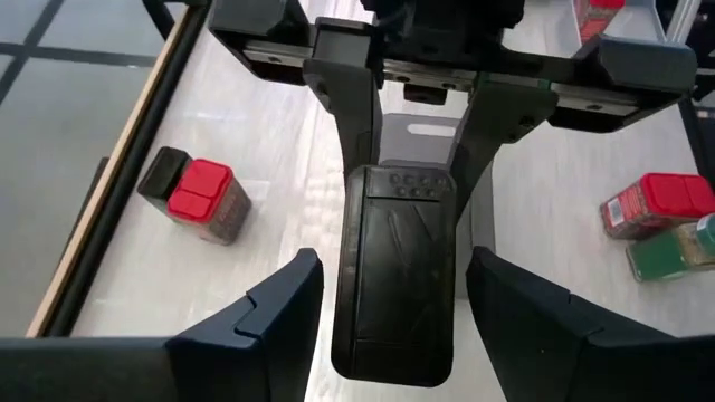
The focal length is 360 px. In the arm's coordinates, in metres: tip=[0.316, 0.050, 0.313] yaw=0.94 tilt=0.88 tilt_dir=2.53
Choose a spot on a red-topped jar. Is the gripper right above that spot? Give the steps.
Red-topped jar: pixel (201, 201)
Going straight down, the gripper lands at: (394, 267)
Offset right in the image: about -0.172 m
Offset up in the image: about 0.143 m
Image right, in the arm's axes = (cos(yaw), sin(yaw)) = (cos(0.94), sin(0.94)) = (0.590, 0.808)
Image up, in the arm's axes = (-sin(yaw), cos(yaw)) = (-0.808, 0.590)
Move = offset right * image right + offset up * image up = -0.172 * (0.590, 0.808) + 0.143 * (-0.808, 0.590) = (-0.217, -0.055) m
New position = tip + move = (0.316, 0.050) + (-0.217, -0.055) = (0.099, -0.005) m
Length of the move = sqrt((-0.217)^2 + (-0.055)^2) = 0.224 m
Lined up (within 0.02 m)? 0.224 >= 0.02, so no
